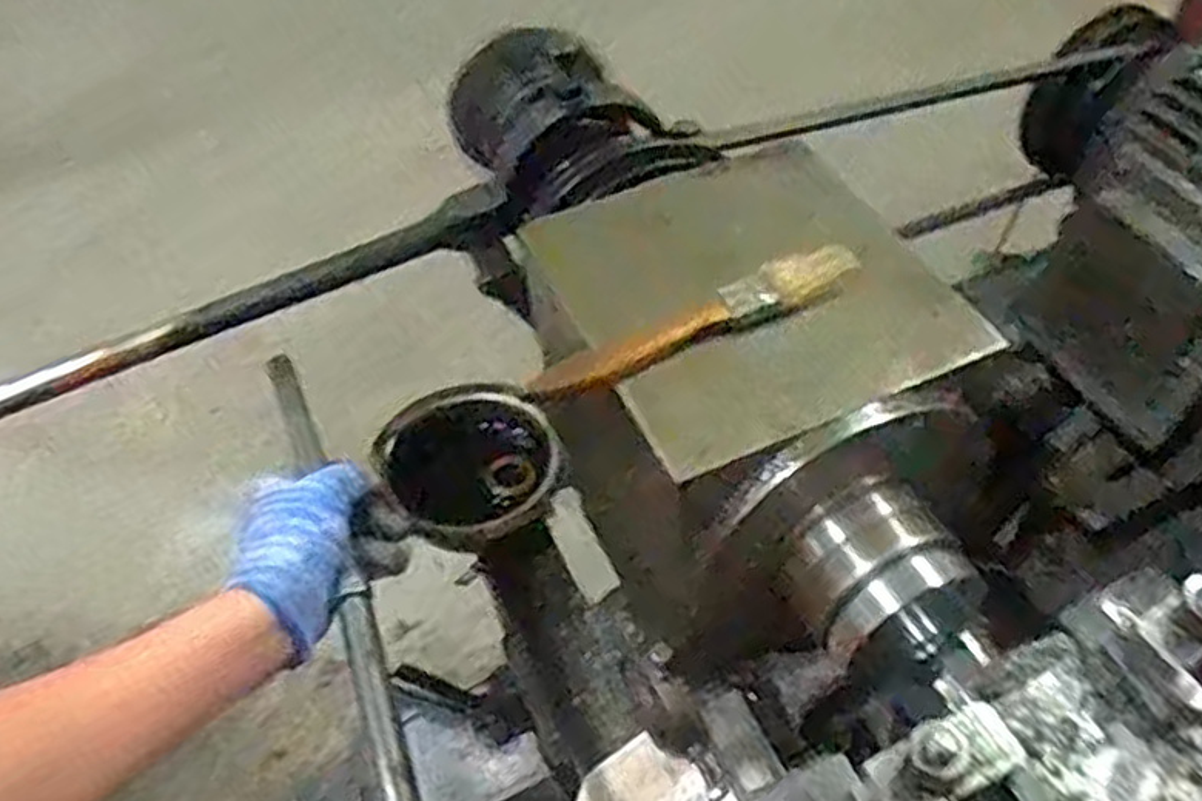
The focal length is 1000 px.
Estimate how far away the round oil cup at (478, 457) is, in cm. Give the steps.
Edges: (389, 505), (545, 419)
True span across the line of sight ~ 12.1 cm
Span in pixels = sqrt((545 - 389)**2 + (505 - 419)**2) = 178 px
Depth = focal length * true span / span in pixels = 1000 * 12.1 / 178 = 68.0 cm
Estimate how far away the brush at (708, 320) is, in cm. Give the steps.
Edges: (527, 396), (854, 254)
True span across the line of sight ~ 14.8 cm
Span in pixels = sqrt((854 - 527)**2 + (396 - 254)**2) = 357 px
Depth = focal length * true span / span in pixels = 1000 * 14.8 / 357 = 41.5 cm
